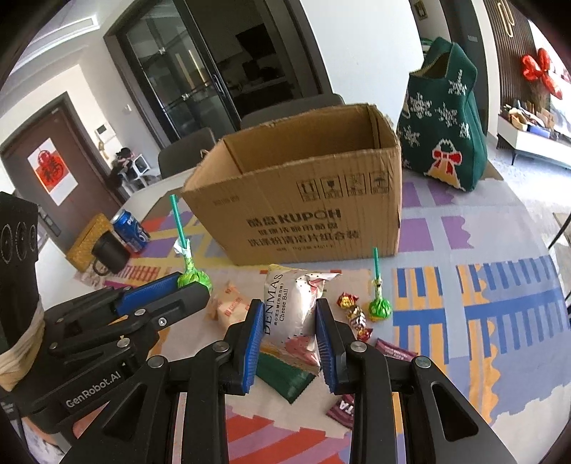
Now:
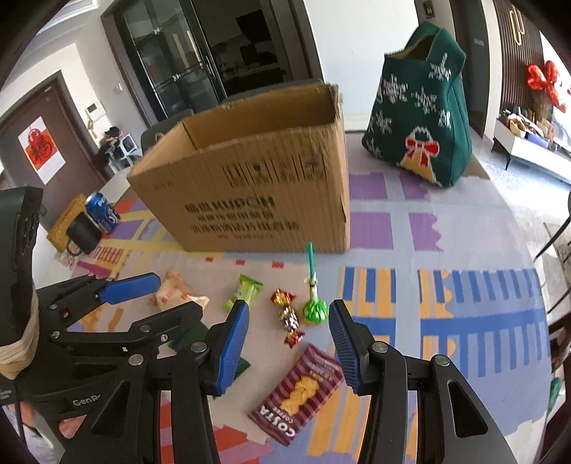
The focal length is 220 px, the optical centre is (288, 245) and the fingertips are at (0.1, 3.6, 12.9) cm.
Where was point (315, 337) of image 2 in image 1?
[381, 331]
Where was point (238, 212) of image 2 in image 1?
[304, 224]
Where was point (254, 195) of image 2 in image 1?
[323, 208]
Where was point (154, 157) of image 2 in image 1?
[203, 173]
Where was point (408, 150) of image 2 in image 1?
[435, 161]
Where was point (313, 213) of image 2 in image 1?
[373, 223]
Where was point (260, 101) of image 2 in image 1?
[304, 119]
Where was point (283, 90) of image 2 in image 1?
[324, 109]
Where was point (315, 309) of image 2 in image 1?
[381, 306]
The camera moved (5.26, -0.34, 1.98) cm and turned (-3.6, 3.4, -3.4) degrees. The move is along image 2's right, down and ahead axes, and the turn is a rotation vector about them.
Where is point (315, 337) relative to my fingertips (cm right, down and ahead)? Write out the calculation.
Match in image 1: (381, 331)
Lens distortion: too large to triangulate
Depth ≈ 18.9 cm
Right of the camera ≈ 2.4 cm
Down from the camera ≈ 8.4 cm
Offset = (right, down, depth) - fingertips = (2.4, 8.4, 18.9) - (0.1, 3.6, 12.9) = (2.3, 4.8, 6.0) cm
If I closed now, would that point be between the fingertips? no
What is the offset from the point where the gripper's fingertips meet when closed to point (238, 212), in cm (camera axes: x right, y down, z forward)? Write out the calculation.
Match in image 1: (304, 224)
Lens distortion: small
Without the rotation = (304, 224) rotated by (3.6, -3.4, 3.4) degrees = (293, 211)
Disparity in x = 293 - 238 = 55 px
Pixels from centre = 293 - 288 = 5 px
Depth = (focal length × move right - pixels from centre × move ahead) / disparity = (220 × 5.26 - 5 × 1.98) / 55 = (1157.2 - 9.9) / 55 = 1147.3 / 55 = 20.9 cm
Right of the camera ≈ -4.8 cm
Down from the camera ≈ -3.3 cm
Offset = (right, down, depth) - fingertips = (-4.8, -3.3, 20.9) - (0.1, 3.6, 12.9) = (-4.9, -6.9, 8.0) cm
If I closed now, would that point be between the fingertips? no
